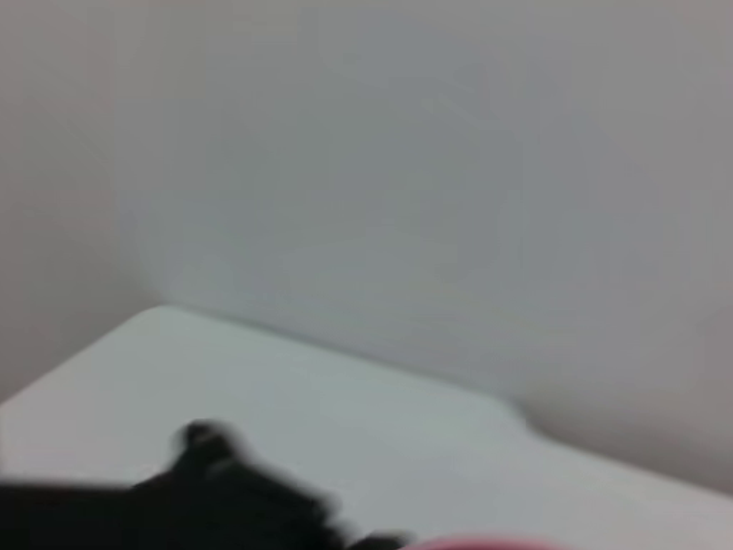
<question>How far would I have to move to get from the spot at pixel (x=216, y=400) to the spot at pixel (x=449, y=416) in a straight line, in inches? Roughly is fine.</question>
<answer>7 in</answer>
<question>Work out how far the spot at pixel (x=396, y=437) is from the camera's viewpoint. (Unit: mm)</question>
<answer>551 mm</answer>
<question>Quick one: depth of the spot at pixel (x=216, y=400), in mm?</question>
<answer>631 mm</answer>
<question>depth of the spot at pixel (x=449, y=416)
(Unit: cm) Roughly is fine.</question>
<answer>56 cm</answer>
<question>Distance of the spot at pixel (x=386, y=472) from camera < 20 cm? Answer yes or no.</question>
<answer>no</answer>
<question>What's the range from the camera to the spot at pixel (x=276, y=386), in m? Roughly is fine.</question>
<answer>0.63 m</answer>
